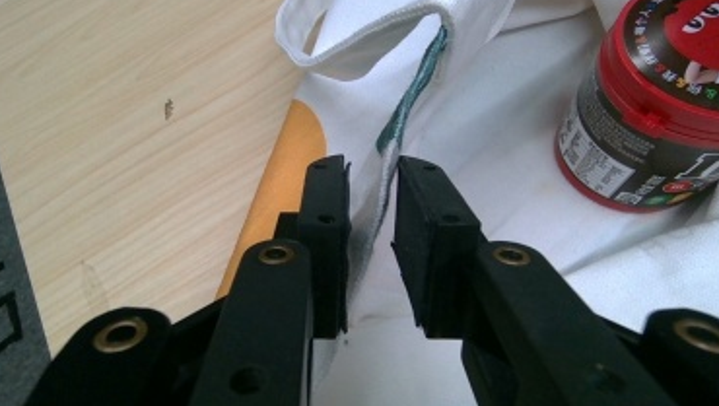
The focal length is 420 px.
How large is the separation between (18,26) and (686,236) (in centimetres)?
44.9

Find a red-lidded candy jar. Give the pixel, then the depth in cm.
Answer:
(675,84), 13.5 cm

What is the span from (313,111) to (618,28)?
0.408 feet

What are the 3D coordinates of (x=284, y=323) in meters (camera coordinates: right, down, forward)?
(-0.011, 0.017, 0.060)

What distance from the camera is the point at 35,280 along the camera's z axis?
22.6 cm

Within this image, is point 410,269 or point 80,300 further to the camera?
point 80,300

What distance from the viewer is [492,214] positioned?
20.4 cm

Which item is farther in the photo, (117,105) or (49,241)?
(117,105)

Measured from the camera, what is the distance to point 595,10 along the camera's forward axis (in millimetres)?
237

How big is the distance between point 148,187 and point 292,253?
197 millimetres

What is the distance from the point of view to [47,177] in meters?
0.253

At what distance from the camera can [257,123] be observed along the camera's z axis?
247 mm

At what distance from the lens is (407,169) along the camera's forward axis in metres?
0.109

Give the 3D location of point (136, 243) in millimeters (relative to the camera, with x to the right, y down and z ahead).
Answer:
(-122, 22, 227)

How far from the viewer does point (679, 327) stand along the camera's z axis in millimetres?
63

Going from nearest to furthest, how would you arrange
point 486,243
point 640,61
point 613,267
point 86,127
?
point 486,243
point 640,61
point 613,267
point 86,127

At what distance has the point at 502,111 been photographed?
22.5 cm

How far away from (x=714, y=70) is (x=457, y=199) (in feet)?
0.355
